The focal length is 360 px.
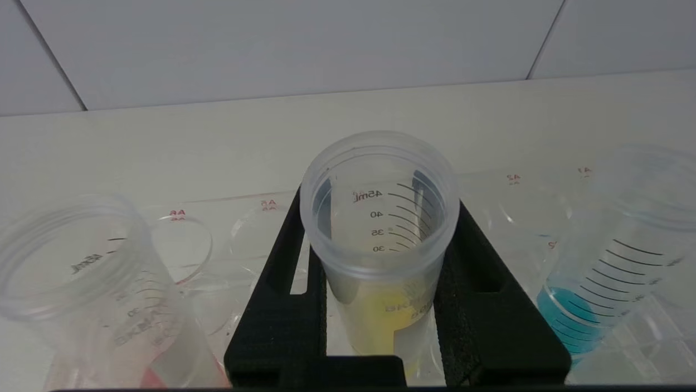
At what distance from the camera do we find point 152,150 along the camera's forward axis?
0.313 meters

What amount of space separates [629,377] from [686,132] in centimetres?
27.3

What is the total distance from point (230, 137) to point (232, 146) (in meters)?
0.013

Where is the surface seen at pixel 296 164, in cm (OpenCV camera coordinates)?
(-4.4, -2.7, 30.6)

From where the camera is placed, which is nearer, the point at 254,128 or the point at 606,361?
the point at 606,361

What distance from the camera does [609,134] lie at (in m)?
0.340

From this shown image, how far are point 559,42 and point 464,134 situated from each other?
6.02 inches

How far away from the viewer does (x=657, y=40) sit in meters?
0.385

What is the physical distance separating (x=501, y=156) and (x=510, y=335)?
0.902ft

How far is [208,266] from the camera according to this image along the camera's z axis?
241 millimetres

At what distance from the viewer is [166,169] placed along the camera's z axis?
299 millimetres

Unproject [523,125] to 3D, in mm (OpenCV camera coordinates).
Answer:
(169, -68, 347)

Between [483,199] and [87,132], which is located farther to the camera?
[87,132]

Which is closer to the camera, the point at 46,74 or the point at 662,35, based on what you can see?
the point at 46,74

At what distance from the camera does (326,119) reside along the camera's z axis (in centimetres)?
34.6

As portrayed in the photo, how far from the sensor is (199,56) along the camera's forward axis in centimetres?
32.7

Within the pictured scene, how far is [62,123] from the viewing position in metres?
0.335

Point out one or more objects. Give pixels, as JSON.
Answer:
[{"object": "rack", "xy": [257, 230]}]
